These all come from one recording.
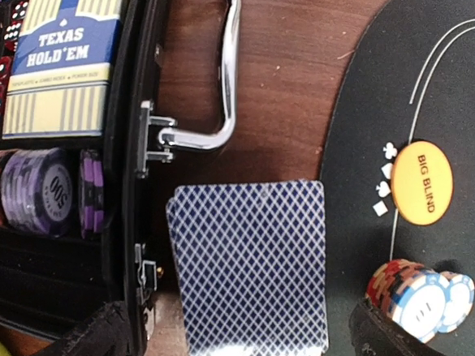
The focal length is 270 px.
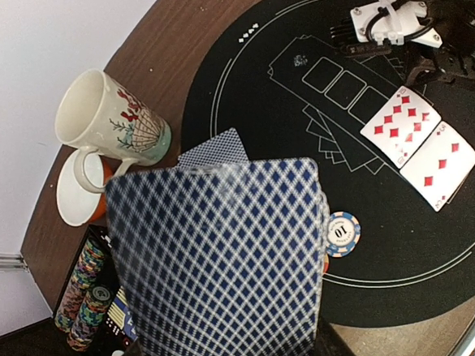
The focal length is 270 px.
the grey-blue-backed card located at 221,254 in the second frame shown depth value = 6.9 cm.
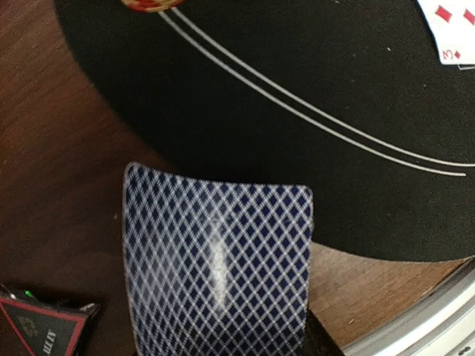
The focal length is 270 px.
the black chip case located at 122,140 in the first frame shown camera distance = 10.1 cm.
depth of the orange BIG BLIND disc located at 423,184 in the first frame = 13.3 cm.
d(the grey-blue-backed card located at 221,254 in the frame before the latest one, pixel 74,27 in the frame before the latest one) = 53.0 cm.
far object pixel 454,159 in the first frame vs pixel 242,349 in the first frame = Pixel 454,159 in the first frame.
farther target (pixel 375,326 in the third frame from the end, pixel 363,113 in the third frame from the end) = Pixel 363,113 in the third frame from the end.
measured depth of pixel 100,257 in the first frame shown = 12.5 cm.
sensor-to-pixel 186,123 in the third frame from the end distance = 13.6 cm.
